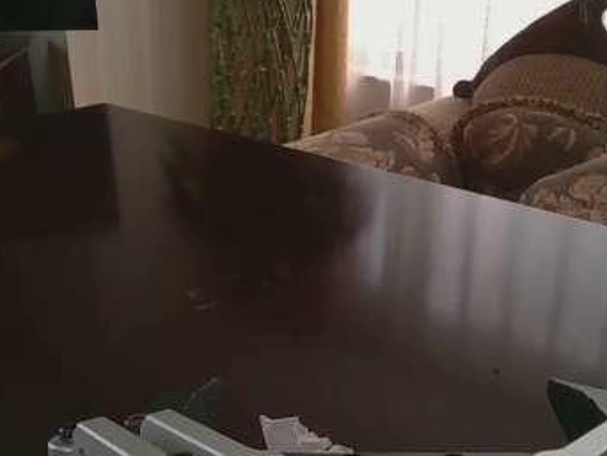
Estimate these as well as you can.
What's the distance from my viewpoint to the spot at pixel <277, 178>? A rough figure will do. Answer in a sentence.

The distance from the camera to the spot at pixel <277, 178> is 53 cm.

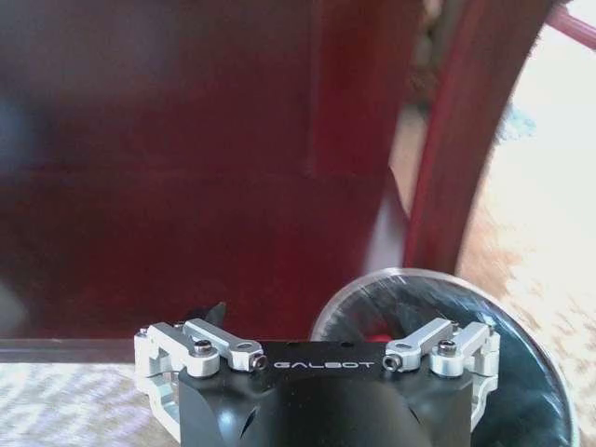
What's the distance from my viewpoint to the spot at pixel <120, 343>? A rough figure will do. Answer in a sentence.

The distance from the camera to the spot at pixel <120, 343> is 56 cm.

